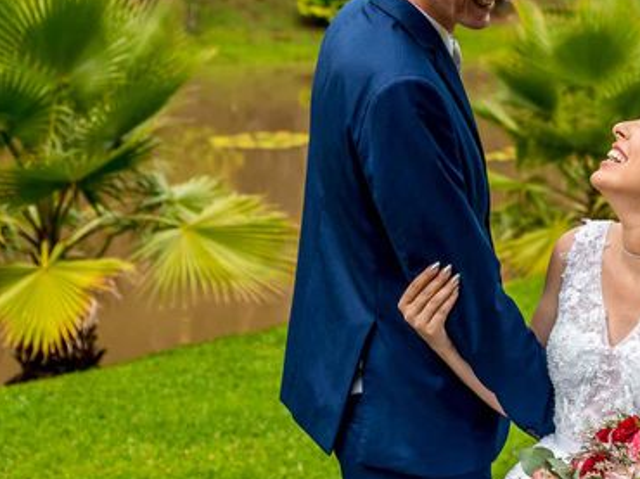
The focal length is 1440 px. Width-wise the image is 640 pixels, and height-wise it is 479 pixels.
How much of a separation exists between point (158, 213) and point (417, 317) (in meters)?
6.26

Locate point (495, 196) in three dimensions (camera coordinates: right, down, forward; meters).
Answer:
(1.51, -0.37, 12.35)

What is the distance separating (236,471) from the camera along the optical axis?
6640 millimetres

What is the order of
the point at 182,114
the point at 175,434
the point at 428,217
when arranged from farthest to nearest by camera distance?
the point at 182,114 → the point at 175,434 → the point at 428,217

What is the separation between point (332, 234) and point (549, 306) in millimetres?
600

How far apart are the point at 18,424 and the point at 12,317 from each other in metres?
0.58

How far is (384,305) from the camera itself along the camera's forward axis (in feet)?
9.51

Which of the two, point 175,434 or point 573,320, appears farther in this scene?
point 175,434

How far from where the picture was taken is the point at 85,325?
8857mm

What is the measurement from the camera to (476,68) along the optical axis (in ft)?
89.1

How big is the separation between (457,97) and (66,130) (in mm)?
5828

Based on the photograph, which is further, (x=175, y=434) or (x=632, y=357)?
(x=175, y=434)

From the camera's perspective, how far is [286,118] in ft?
67.1

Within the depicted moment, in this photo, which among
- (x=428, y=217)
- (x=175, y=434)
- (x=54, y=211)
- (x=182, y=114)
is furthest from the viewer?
(x=182, y=114)

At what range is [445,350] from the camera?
111 inches

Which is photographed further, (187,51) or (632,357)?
(187,51)

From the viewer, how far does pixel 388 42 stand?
9.09 feet

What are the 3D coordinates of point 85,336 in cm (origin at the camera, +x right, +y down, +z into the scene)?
(-144, 60, 896)

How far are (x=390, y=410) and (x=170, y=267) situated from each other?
211 inches

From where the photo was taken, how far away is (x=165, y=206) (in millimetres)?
8891

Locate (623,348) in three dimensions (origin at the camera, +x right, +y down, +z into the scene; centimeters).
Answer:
(64, 23, 301)

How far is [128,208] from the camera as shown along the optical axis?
364 inches

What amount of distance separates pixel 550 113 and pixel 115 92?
9.71ft
